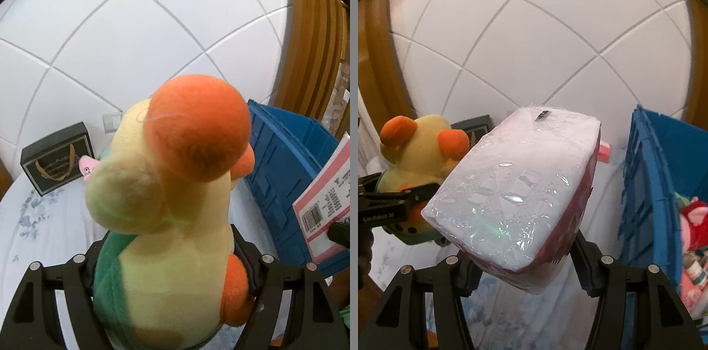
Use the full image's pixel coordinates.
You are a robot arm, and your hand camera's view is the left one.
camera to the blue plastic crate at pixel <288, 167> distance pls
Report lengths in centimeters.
32 cm

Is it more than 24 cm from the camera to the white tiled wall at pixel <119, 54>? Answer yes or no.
yes

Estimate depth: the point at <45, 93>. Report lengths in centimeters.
33 cm

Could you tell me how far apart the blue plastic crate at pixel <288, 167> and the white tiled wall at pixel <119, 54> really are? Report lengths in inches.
21 in

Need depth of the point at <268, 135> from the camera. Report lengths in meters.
0.38 m

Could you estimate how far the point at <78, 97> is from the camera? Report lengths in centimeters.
41 cm

